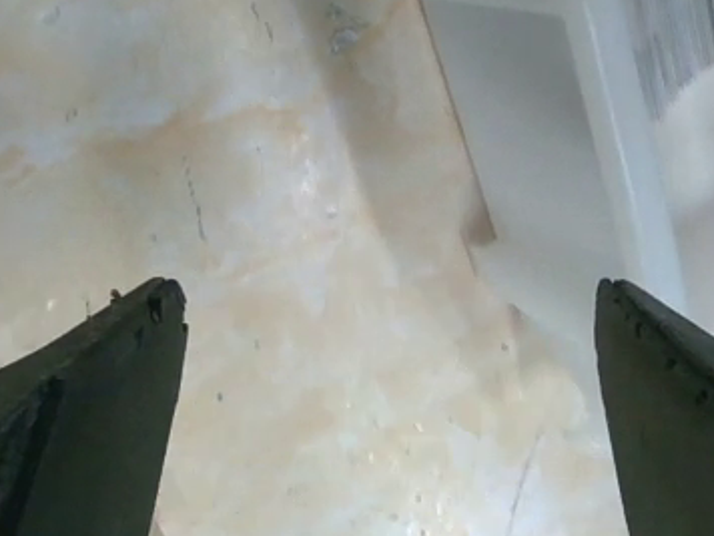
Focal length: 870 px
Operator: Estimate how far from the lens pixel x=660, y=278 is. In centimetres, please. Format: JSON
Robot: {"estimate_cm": 18}
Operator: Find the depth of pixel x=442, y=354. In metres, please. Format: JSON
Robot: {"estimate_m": 0.26}
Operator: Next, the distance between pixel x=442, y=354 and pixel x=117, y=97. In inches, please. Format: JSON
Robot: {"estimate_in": 5}
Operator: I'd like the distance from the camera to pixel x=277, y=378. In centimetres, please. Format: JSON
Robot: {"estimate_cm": 24}
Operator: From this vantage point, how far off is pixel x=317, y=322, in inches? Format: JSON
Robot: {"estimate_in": 9}
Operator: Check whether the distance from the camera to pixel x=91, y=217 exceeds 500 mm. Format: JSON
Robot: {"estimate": false}
